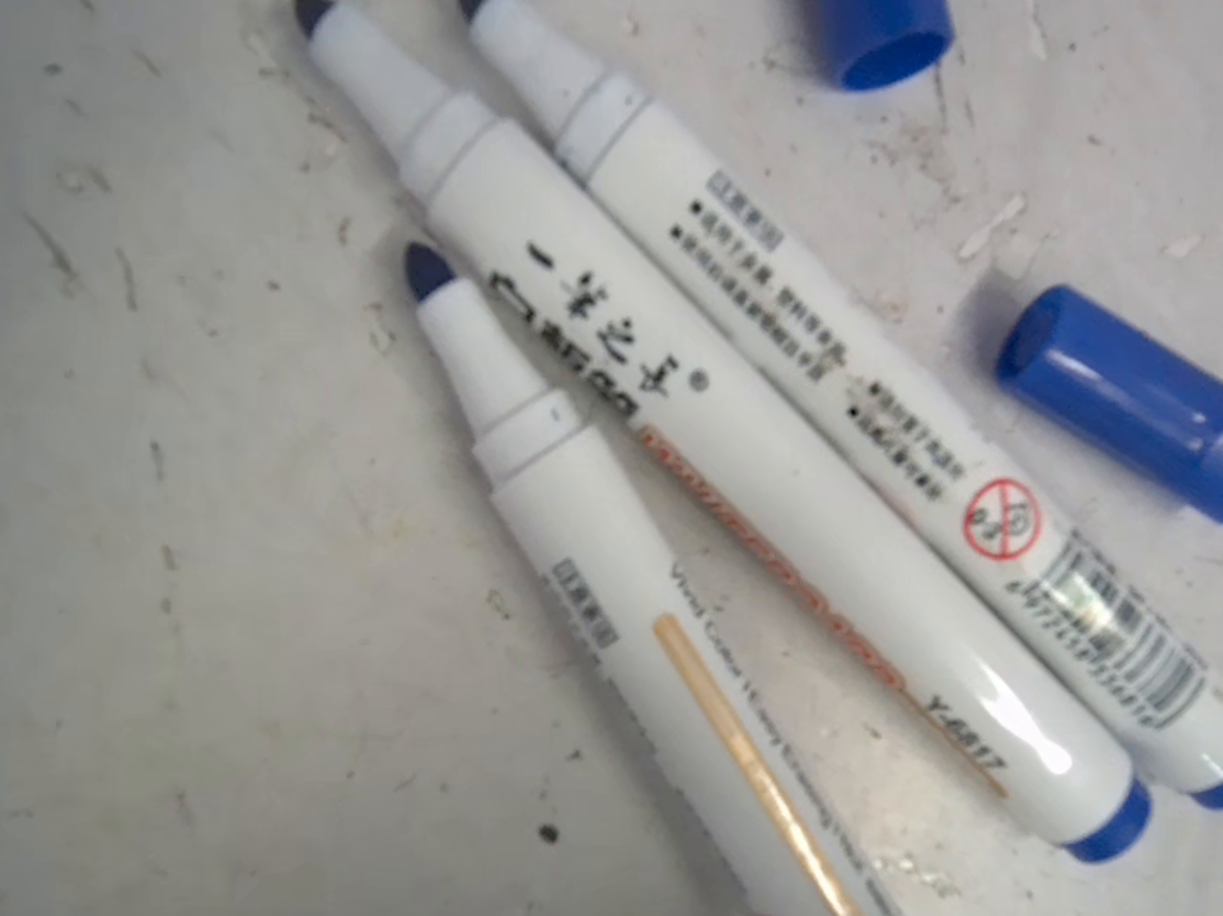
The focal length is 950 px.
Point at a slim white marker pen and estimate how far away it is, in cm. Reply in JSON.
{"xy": [698, 216], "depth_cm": 10.0}
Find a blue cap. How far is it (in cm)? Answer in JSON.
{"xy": [884, 30], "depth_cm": 10.6}
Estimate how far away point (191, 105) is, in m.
0.102
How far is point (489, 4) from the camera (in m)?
0.100
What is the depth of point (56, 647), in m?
0.099
